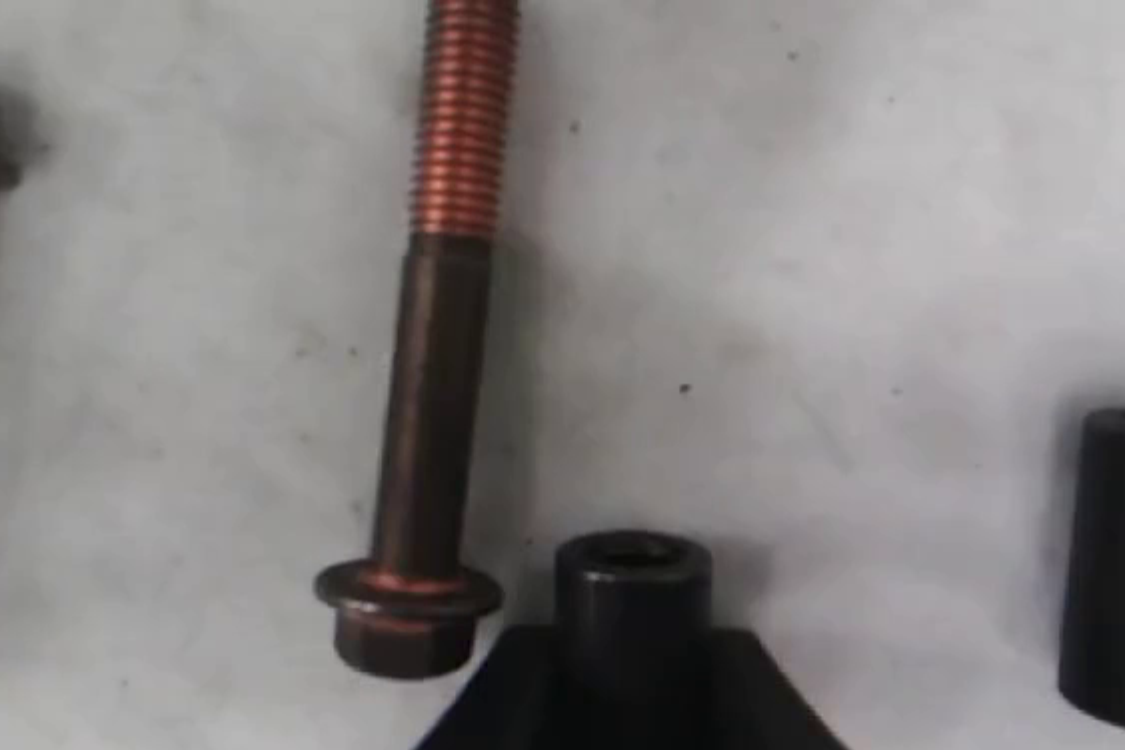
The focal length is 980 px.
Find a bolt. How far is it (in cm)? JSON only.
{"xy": [408, 605], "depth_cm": 10.3}
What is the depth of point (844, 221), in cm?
11.1
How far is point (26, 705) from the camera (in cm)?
12.0
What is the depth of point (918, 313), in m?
0.11
